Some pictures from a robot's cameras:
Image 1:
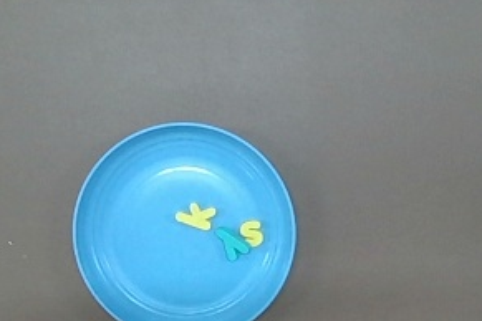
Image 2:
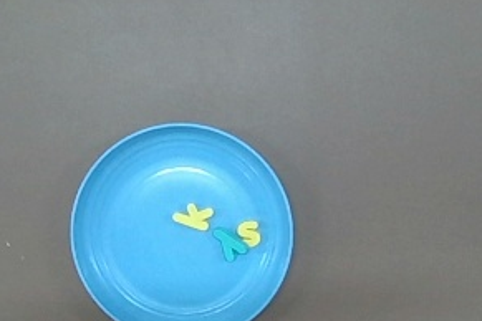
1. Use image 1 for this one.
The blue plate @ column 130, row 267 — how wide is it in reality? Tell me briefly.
I'd say 199 mm.
